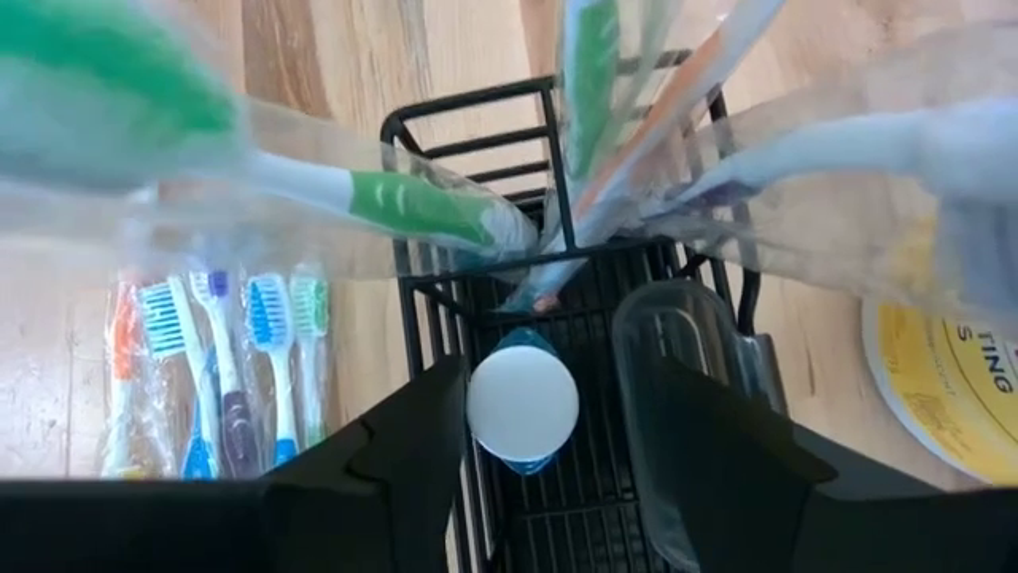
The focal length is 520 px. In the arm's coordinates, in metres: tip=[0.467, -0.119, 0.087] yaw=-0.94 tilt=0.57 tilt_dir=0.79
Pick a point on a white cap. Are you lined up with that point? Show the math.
White cap: at (522, 401)
Where the gripper would land: (559, 375)
Error right in the image ≈ -0.006 m
Error up in the image ≈ -0.005 m
Image right, in the arm's axes = (cos(yaw), sin(yaw)) = (cos(-0.94), sin(-0.94)) = (0.590, -0.808)
Image up, in the arm's axes = (-sin(yaw), cos(yaw)) = (0.808, 0.590)
Move = error right × image right + error up × image up = -0.006 × (0.590, -0.808) + (-0.005) × (0.808, 0.590) = (-0.008, 0.002) m
Target = tip + move = (0.467, -0.119) + (-0.008, 0.002) = (0.459, -0.117) m
Length of the move = √((-0.008)² + 0.002²) = 0.008 m
Lined up (within 0.02 m)? 0.008 < 0.02, so yes
